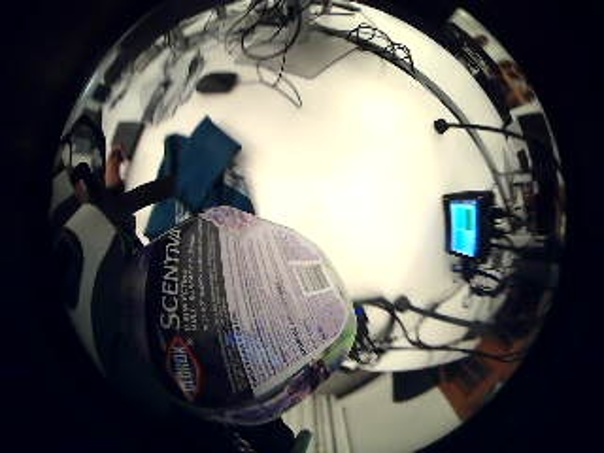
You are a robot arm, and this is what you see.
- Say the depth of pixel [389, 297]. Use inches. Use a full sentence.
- Pixel [389, 297] lies at roughly 9.0 inches from the camera.
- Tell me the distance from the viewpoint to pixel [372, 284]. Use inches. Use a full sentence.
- Seen from the camera, pixel [372, 284] lies at a depth of 9.1 inches.
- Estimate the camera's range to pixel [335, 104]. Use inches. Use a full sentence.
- The z-distance from the camera to pixel [335, 104] is 8.1 inches.
